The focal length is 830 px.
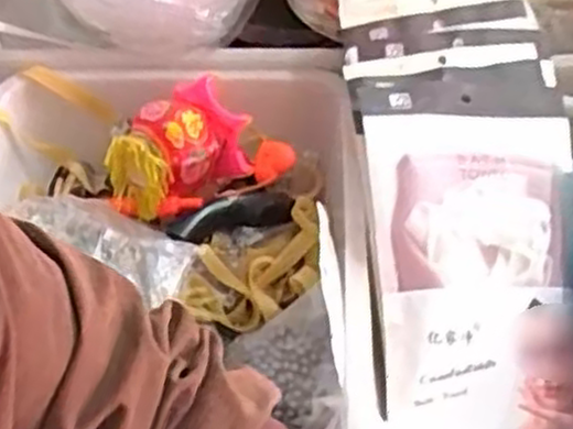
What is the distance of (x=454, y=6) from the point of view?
0.785 meters

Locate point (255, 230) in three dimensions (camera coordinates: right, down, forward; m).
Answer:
(-0.031, 0.016, 0.767)

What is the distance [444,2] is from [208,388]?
22.59 inches

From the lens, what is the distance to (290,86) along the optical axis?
2.630 feet

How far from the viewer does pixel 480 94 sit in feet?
2.297

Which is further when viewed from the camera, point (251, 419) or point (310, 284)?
point (310, 284)

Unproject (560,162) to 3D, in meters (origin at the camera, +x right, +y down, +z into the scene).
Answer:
(0.207, -0.038, 0.680)

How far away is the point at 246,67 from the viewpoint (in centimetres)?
81.1

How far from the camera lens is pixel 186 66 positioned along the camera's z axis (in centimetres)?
81.9

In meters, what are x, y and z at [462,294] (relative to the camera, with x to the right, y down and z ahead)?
(0.124, 0.059, 0.615)

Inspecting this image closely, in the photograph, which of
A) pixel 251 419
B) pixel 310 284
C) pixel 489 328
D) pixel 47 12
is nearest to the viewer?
pixel 251 419

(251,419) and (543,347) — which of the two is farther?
(543,347)

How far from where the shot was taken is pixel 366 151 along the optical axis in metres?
0.653

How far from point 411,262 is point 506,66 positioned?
22.7 centimetres

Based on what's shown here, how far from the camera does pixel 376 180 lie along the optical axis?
64.2cm

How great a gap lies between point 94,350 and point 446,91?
1.568 ft

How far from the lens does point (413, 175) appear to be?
2.112 feet

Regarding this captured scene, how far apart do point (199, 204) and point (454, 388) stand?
0.291 m

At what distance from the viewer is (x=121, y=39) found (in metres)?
0.775

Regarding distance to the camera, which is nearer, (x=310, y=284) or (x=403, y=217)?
(x=403, y=217)

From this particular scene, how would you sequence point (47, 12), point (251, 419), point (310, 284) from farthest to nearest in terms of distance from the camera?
point (47, 12)
point (310, 284)
point (251, 419)

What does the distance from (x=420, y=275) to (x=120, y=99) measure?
0.369 metres

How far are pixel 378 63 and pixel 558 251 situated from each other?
21.8 centimetres
